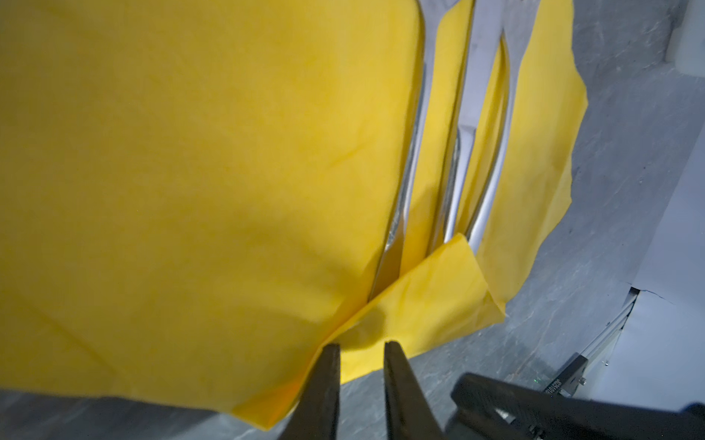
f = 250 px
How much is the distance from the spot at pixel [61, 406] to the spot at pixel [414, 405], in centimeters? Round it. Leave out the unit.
9

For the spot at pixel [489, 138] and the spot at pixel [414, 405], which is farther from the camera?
spot at pixel [489, 138]

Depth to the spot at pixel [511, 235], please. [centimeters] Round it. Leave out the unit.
14

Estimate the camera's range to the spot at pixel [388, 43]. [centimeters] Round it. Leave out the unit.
7

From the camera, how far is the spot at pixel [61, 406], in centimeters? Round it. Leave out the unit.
6

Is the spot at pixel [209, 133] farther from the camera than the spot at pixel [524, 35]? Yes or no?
No

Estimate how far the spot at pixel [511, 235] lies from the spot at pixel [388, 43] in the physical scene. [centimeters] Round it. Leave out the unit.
12

